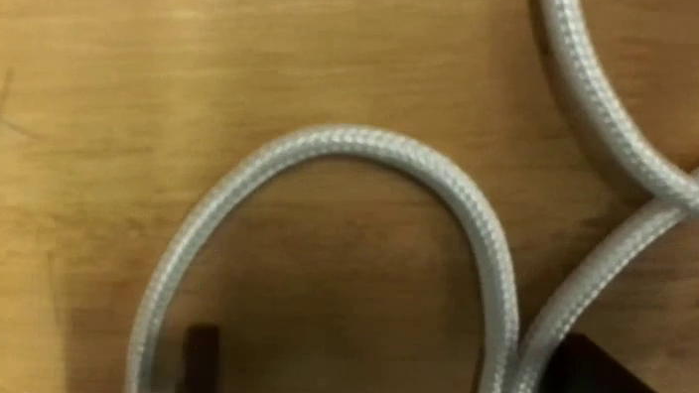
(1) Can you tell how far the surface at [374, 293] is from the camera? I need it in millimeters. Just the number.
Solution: 158
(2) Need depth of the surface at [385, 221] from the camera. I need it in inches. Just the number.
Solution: 6.0
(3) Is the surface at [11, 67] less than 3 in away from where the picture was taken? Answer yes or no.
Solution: No.
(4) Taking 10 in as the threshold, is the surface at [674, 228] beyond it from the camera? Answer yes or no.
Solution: No.
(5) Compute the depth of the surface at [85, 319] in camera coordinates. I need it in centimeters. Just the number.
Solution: 15.3
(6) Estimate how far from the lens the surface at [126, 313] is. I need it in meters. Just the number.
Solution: 0.154
